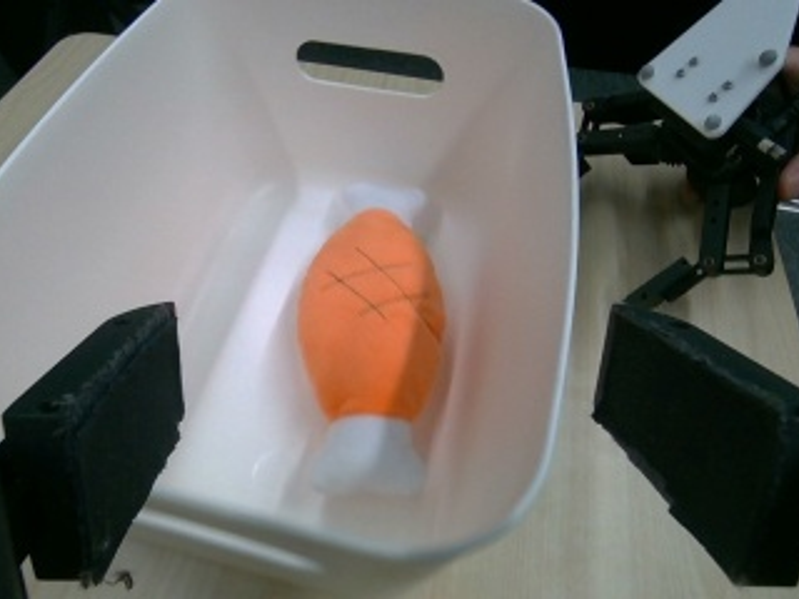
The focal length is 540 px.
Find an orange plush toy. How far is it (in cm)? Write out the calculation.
Location: (375, 320)
Endpoints: (372, 208), (372, 490)
Span in the image = 490 - 208 = 282 px
Real span ≈ 14.9 cm
Depth = focal length · real span / span in the image = 540 · 14.9 / 282 = 28.5 cm
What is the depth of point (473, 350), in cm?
30.3
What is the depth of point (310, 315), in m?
0.28
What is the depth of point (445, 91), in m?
0.30
